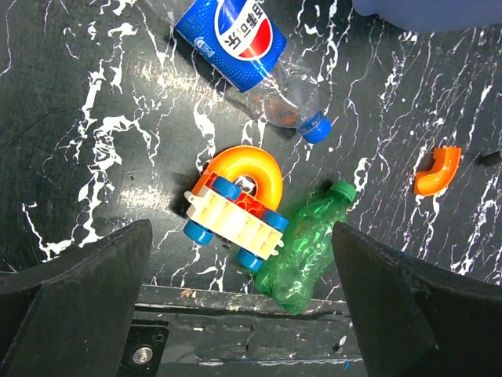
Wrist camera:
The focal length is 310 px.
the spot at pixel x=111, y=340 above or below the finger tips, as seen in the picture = below
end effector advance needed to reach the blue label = 0.16 m
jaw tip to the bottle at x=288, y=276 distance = 0.18 m
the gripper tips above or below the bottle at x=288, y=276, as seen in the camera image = above
